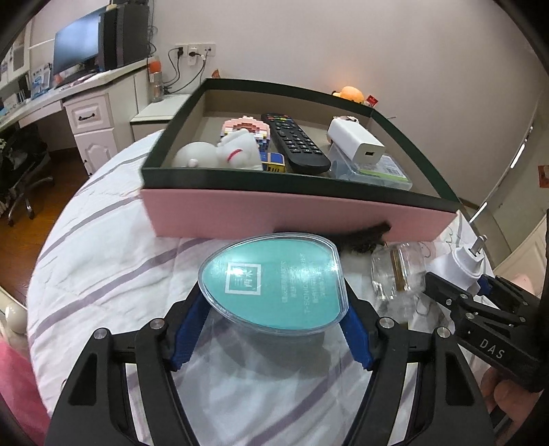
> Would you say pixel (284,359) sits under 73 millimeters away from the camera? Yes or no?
no
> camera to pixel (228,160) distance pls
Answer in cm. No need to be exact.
Along the camera's viewing axis, pixel (228,160) is 13 centimeters out.
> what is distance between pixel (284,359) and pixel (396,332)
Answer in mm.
Straight-line distance, pixel (284,359) to pixel (396,332): 67 millimeters.
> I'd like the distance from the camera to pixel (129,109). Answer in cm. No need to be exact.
Pixel (129,109) lies at roughly 79 centimeters from the camera.
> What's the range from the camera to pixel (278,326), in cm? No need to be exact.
The distance from the camera to pixel (278,326) is 8 centimeters.
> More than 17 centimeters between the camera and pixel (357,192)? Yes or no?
no
